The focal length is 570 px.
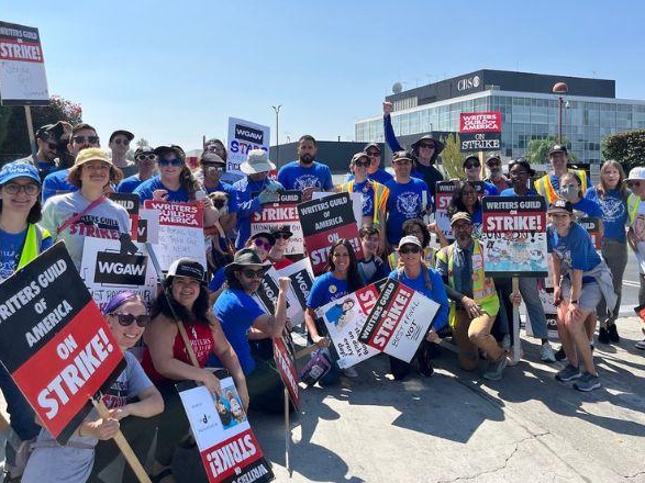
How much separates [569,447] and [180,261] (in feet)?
10.8

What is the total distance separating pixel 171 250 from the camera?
5.24m

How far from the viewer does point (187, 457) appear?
380cm

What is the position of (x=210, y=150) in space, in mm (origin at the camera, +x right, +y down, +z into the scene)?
(-1365, -1105, 6941)

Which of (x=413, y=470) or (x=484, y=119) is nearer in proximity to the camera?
(x=413, y=470)

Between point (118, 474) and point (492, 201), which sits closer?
point (118, 474)

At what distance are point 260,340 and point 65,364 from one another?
8.03ft

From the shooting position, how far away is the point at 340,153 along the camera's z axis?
6083 cm

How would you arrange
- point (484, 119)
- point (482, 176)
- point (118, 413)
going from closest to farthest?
point (118, 413) → point (482, 176) → point (484, 119)

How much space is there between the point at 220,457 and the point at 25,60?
219 inches

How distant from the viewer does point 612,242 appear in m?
7.14

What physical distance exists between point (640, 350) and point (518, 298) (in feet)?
7.25

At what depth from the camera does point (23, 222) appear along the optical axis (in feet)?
11.9

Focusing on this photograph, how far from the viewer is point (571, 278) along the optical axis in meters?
5.76

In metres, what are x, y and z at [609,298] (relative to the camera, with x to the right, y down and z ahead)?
(2.93, 0.58, 5.78)

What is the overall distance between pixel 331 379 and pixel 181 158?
2.59m

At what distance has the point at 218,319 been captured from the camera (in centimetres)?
425

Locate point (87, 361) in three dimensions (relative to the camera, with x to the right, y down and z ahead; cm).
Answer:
(-116, 59, 282)

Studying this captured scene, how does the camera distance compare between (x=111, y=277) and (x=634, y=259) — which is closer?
(x=111, y=277)

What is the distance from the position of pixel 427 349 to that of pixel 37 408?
447cm

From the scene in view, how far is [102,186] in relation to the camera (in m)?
4.35

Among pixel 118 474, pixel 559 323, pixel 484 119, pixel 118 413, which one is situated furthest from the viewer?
pixel 484 119

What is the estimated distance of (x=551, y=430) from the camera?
470 cm
